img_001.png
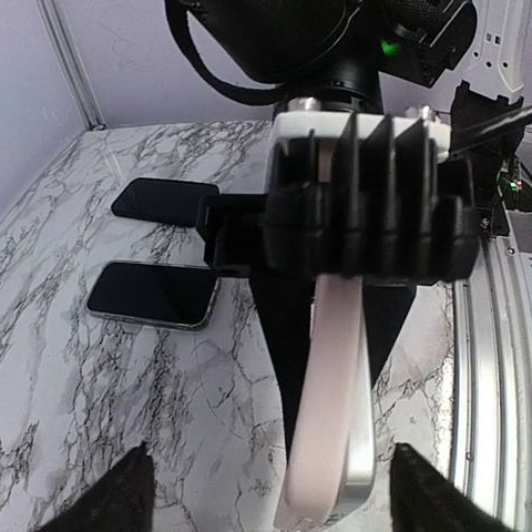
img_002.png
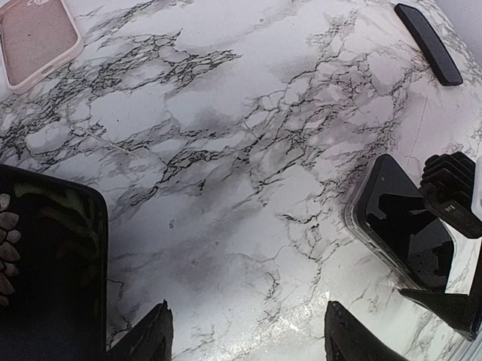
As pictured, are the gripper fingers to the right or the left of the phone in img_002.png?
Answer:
left
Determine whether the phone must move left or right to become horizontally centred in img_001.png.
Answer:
right
